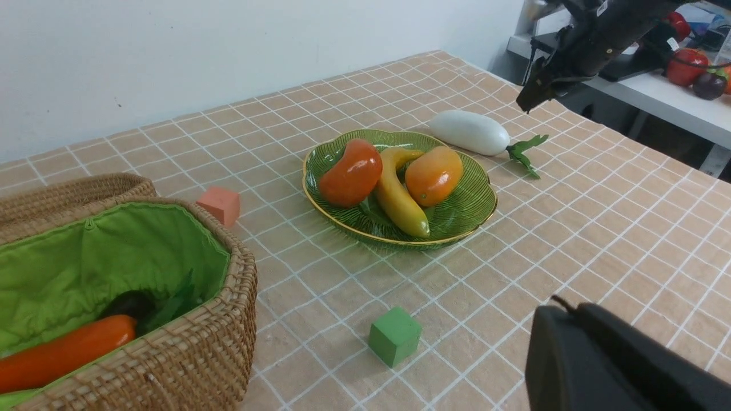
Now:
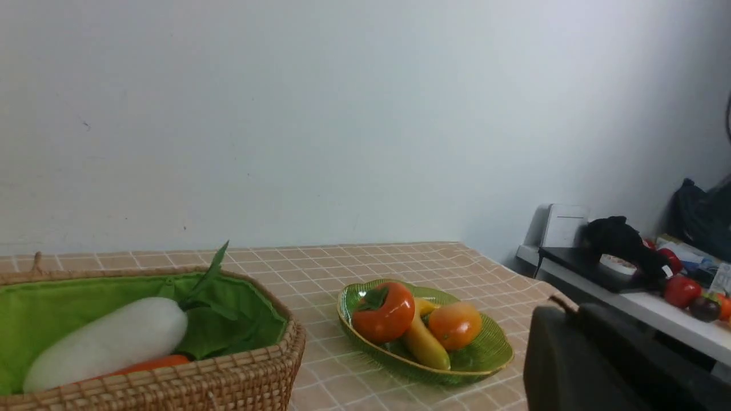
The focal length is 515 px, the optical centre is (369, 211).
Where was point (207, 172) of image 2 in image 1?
[122, 36]
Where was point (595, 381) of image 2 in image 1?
on the gripper
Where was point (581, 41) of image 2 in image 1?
out of view
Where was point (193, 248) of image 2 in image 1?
[138, 124]
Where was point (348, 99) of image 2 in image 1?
out of view
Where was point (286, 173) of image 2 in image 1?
[221, 16]
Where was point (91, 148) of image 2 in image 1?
out of view
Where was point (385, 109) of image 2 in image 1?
out of view
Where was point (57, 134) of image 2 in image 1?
out of view
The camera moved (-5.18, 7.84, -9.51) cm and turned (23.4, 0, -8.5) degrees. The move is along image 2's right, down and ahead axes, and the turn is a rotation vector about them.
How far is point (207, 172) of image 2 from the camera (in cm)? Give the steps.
Same point in image 1: (122, 36)
Lens distortion: small
Corrected for the turn = (122, 36) rotated by (-23.4, 0, 8.5) degrees = (149, 220)
Disparity in x = 149 - 207 = -58 px
Pixels from centre = 149 - 369 = -220 px
Depth = (focal length · move right - pixels from centre · move ahead) / disparity = (515 · (-5.18) - (-220) · (-9.51)) / (-58) = (-2667.7 - 2092.2) / (-58) = -4759.9 / (-58) = 82.1 cm
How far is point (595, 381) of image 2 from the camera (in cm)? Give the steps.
Same point in image 1: it moves with the camera, so can't triangulate
Depth by eye ≈ 8.7 cm
